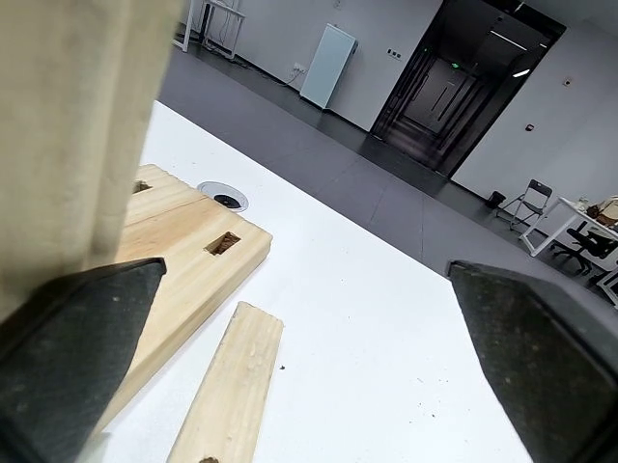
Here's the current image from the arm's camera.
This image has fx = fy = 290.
Is the separation between the spot at [75, 215] and the camera under 1 in? Yes or no?

no

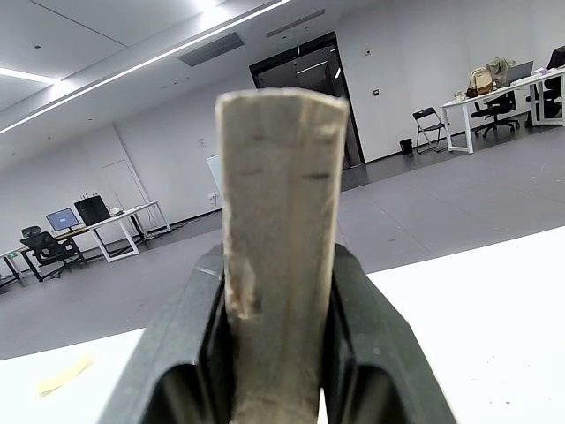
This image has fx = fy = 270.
Is the separation between the spot at [552, 359] and the camera under 4 in? Yes or no?

no

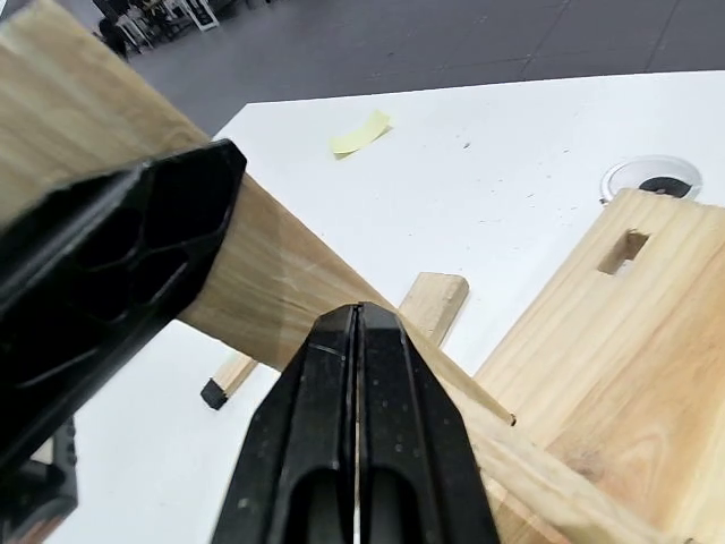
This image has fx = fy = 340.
Is the separation between the spot at [578, 299] and the camera under 4 in? Yes or no?

no

